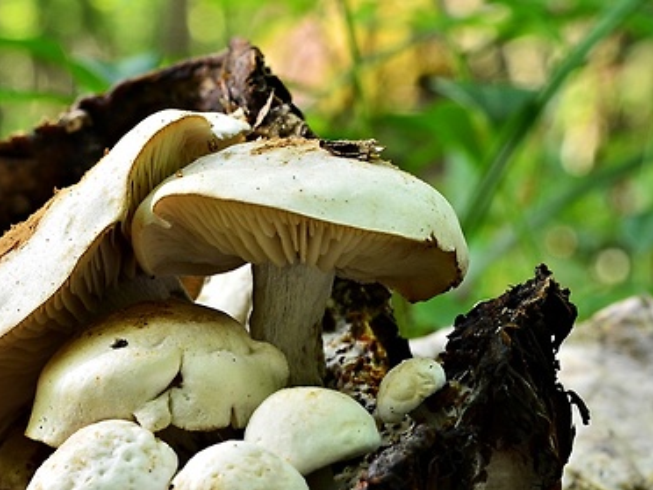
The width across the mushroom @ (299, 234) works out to 2.1 centimetres.
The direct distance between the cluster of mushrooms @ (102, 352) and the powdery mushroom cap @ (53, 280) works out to 0.6 centimetres.
